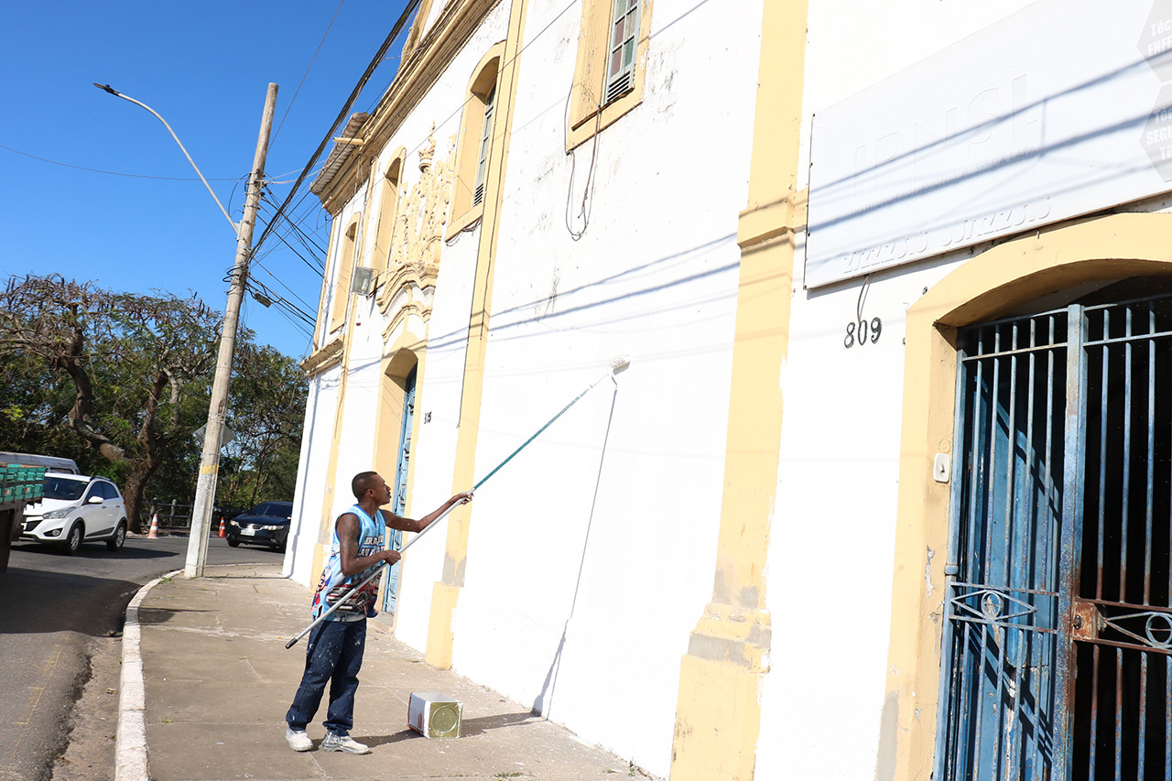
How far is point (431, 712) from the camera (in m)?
5.969
